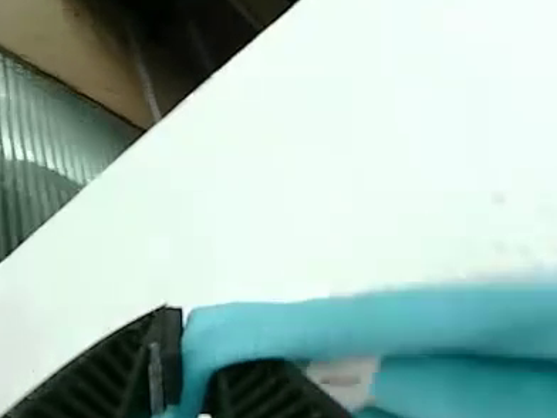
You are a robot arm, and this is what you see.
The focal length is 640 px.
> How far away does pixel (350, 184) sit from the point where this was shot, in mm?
451
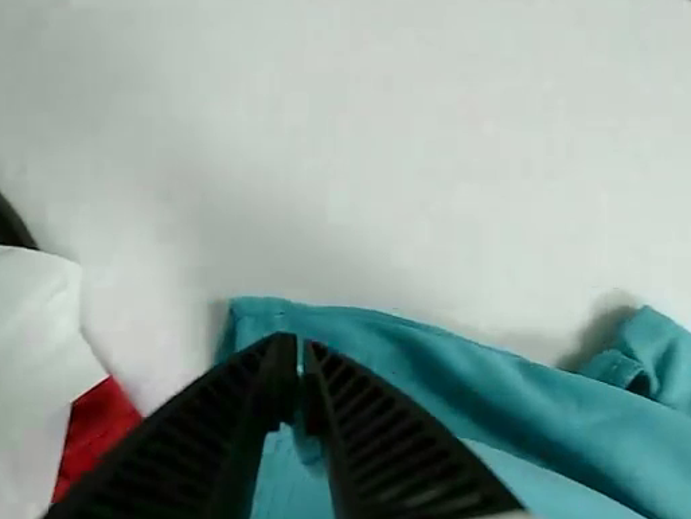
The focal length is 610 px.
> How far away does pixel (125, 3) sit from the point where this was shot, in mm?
259
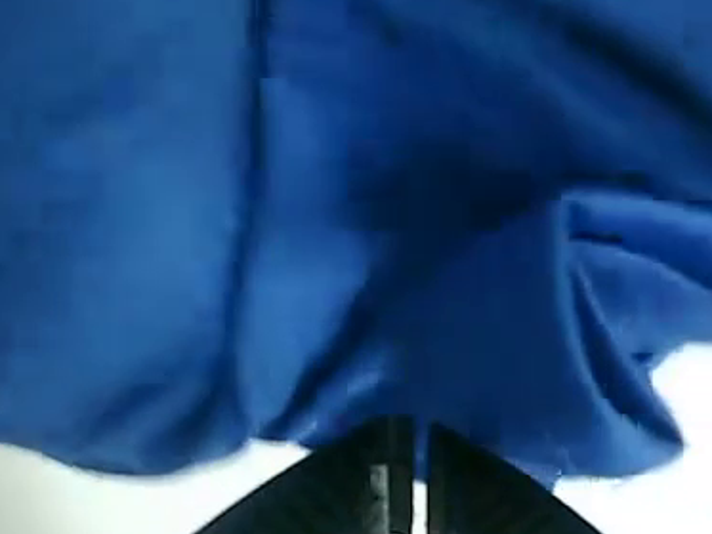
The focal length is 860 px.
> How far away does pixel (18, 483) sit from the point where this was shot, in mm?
222
